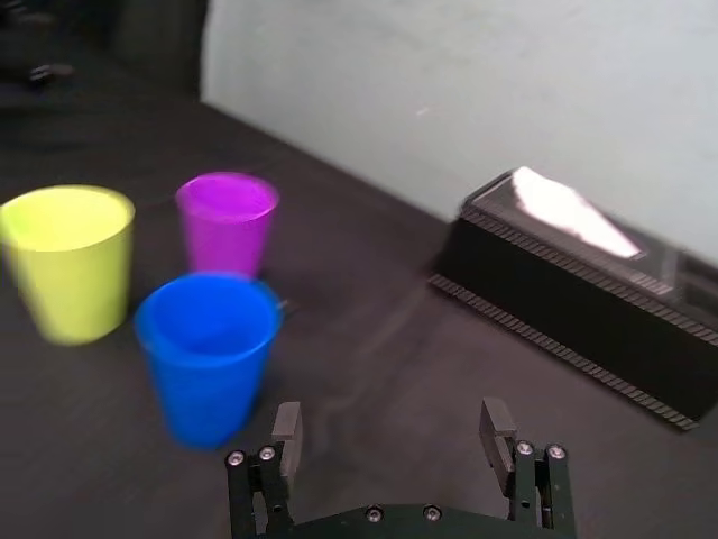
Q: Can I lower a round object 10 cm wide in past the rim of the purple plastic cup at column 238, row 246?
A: no
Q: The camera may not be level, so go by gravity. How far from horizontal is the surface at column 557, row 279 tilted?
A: 89°
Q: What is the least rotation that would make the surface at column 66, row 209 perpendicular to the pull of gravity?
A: 70°
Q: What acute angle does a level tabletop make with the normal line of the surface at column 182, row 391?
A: 8°
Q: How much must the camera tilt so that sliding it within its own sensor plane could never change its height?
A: 56°
